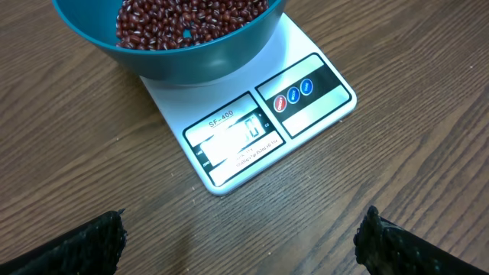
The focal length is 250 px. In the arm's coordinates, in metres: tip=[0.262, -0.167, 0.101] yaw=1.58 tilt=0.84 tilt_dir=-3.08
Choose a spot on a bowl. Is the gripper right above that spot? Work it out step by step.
Bowl: pixel (195, 64)
Going straight down, the gripper lands at: (250, 232)
Offset right in the image ~ -0.032 m
Offset up in the image ~ 0.095 m
Image right, in the arm's axes = (cos(yaw), sin(yaw)) = (cos(1.58), sin(1.58)) = (-0.009, 1.000)
Image up, in the arm's axes = (-sin(yaw), cos(yaw)) = (-1.000, -0.009)
Move = offset right * image right + offset up * image up = -0.032 * (-0.009, 1.000) + 0.095 * (-1.000, -0.009) = (-0.095, -0.033) m
New position = tip + move = (0.262, -0.167) + (-0.095, -0.033) = (0.167, -0.200) m
Distance to move = sqrt((-0.095)**2 + (-0.033)**2) = 0.101 m
Lined up (within 0.02 m)? 0.101 >= 0.02, so no
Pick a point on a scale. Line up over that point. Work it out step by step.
Scale: pixel (241, 118)
Going straight down, the gripper lands at: (250, 232)
Offset right in the image ~ -0.007 m
Offset up in the image ~ 0.091 m
Image right, in the arm's axes = (cos(yaw), sin(yaw)) = (cos(1.58), sin(1.58)) = (-0.009, 1.000)
Image up, in the arm's axes = (-sin(yaw), cos(yaw)) = (-1.000, -0.009)
Move = offset right * image right + offset up * image up = -0.007 * (-0.009, 1.000) + 0.091 * (-1.000, -0.009) = (-0.091, -0.008) m
New position = tip + move = (0.262, -0.167) + (-0.091, -0.008) = (0.171, -0.175) m
Distance to move = sqrt((-0.091)**2 + (-0.008)**2) = 0.091 m
Already lined up (within 0.02 m)? 0.091 >= 0.02, so no
